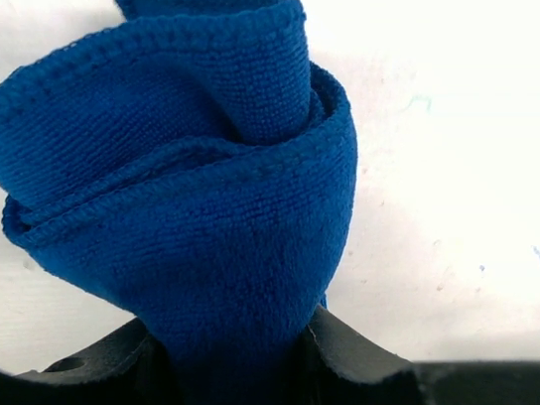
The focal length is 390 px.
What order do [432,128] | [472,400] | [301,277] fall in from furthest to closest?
[432,128] > [301,277] > [472,400]

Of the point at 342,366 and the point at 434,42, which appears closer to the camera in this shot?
the point at 342,366

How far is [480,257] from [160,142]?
0.235 meters

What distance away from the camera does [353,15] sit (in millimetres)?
164

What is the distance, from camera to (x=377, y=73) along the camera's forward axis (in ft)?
0.582

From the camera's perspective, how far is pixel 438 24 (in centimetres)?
17.6

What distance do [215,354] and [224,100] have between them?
0.055 m

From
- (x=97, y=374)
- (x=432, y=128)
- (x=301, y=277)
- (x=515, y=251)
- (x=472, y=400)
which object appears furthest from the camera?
(x=515, y=251)

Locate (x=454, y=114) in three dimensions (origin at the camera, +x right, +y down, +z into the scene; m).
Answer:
(0.093, -0.044, 0.197)

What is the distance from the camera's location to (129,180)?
0.071m

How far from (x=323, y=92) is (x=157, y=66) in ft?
0.124

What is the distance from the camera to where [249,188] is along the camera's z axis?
0.236 feet

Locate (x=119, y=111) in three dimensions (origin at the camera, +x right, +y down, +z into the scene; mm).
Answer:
(-27, -16, 68)

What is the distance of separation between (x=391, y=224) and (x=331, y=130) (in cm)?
14.9

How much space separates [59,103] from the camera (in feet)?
0.209

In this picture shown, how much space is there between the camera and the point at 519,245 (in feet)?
0.820

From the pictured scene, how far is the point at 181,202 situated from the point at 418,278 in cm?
20.2

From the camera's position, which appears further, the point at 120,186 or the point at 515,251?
the point at 515,251

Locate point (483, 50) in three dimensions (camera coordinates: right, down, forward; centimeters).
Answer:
(10.2, -7.3, 18.7)

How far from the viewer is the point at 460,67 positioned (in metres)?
0.187

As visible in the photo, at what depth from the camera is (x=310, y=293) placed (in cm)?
8.9
